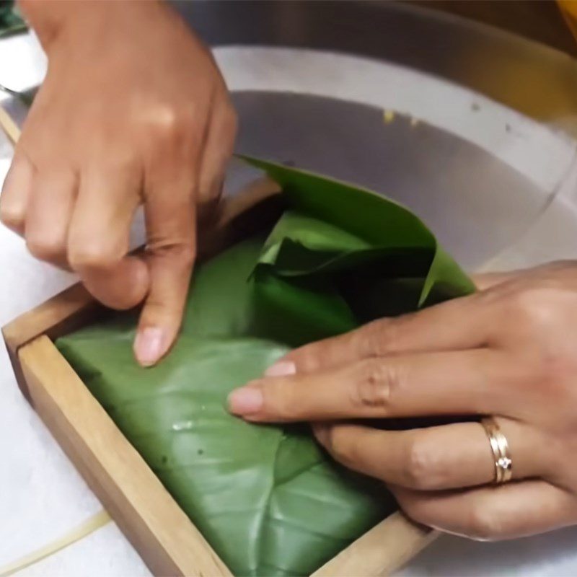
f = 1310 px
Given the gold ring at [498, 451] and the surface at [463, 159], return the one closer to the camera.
the gold ring at [498, 451]
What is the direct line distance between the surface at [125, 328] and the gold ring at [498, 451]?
~12.8 centimetres
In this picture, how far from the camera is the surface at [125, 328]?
~42.3 centimetres
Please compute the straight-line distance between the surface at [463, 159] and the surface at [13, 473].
~22.0 centimetres
